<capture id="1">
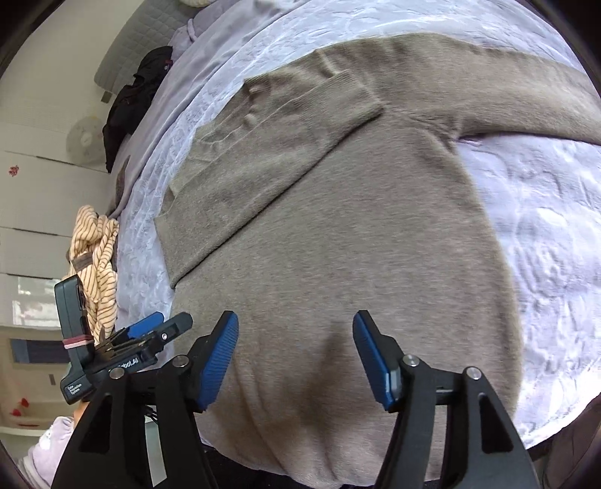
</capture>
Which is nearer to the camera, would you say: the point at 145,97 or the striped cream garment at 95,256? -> The striped cream garment at 95,256
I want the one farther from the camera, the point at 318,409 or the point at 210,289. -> The point at 210,289
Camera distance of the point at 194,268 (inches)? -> 11.6 in
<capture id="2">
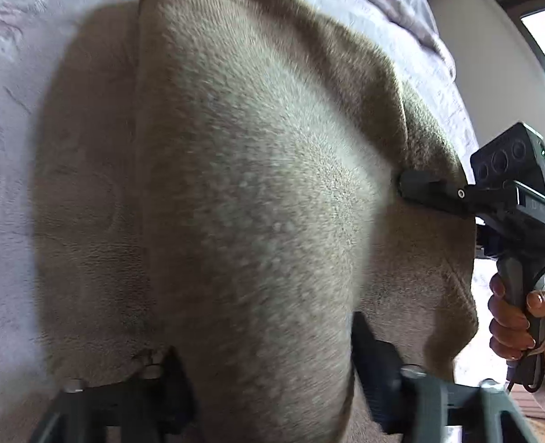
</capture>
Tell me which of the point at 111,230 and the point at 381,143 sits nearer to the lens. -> The point at 111,230
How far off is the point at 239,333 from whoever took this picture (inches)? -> 2.8 in
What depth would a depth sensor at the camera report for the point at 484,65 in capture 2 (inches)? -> 27.8 in
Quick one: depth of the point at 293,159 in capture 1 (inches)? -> 8.4 in
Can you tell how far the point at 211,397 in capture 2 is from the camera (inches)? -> 2.7 in
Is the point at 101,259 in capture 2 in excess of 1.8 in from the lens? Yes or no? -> Yes
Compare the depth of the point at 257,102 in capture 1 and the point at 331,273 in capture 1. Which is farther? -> The point at 257,102 in capture 1
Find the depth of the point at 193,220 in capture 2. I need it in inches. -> 3.0 in
